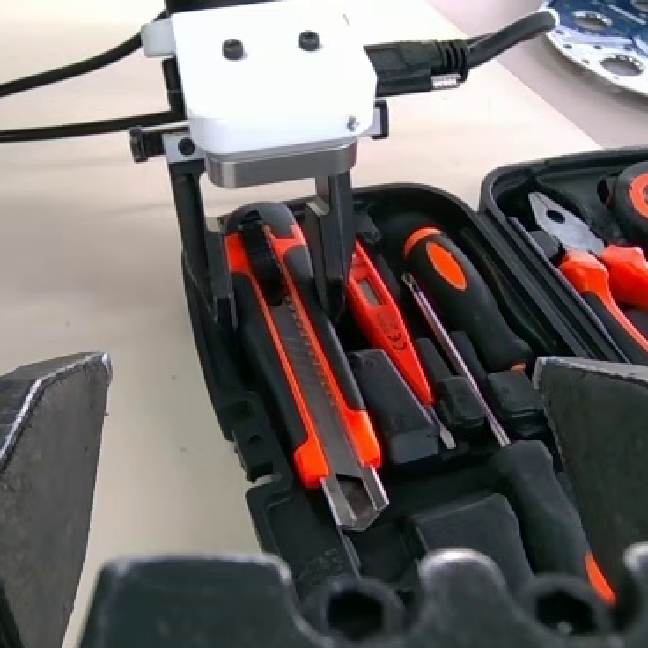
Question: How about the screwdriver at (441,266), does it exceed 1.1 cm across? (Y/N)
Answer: Y

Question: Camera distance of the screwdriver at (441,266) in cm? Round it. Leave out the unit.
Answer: 29

